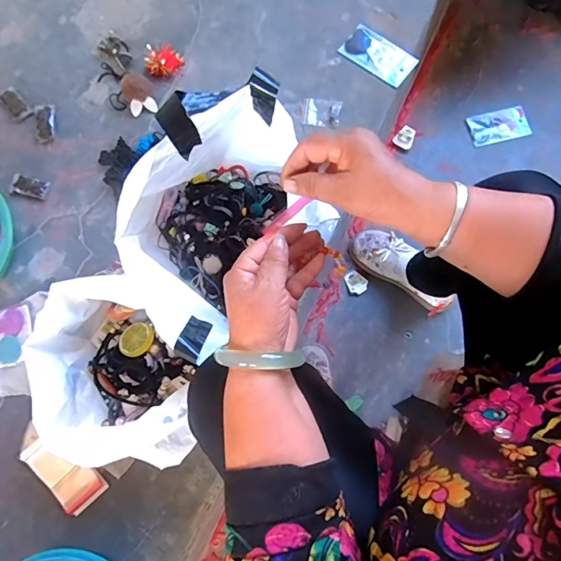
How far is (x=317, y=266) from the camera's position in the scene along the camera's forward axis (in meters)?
0.367

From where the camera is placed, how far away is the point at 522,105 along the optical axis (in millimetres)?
920

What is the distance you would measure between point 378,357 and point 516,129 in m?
0.636

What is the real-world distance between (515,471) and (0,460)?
2.361 ft

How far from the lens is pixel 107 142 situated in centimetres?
77.4

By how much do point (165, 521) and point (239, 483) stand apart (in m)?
0.404

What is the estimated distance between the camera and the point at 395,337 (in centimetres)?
81.9

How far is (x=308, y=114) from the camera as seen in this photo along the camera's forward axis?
0.751 m

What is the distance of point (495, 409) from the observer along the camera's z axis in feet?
0.905

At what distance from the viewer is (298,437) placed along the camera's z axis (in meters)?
0.309

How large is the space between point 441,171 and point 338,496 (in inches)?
32.18

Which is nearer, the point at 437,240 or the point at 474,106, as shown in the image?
the point at 437,240

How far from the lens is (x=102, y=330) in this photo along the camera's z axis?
0.628 meters

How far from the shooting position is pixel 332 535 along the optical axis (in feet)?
0.944

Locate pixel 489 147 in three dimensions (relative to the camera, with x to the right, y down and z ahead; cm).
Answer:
(49.1, -30.9, 91.4)

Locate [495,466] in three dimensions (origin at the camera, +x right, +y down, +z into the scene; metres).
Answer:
(0.134, 0.116, 0.235)

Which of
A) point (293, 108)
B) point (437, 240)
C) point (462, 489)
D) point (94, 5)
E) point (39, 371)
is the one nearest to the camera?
point (462, 489)

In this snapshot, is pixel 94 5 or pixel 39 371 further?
pixel 94 5

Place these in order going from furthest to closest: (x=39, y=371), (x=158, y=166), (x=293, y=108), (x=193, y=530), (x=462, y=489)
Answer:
1. (x=293, y=108)
2. (x=193, y=530)
3. (x=39, y=371)
4. (x=158, y=166)
5. (x=462, y=489)

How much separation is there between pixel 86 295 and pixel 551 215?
1.805 ft

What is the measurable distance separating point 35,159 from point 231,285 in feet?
2.074

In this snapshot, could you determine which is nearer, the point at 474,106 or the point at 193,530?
the point at 193,530

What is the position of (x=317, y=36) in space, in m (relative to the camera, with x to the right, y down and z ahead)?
(0.075, -0.472, 0.793)
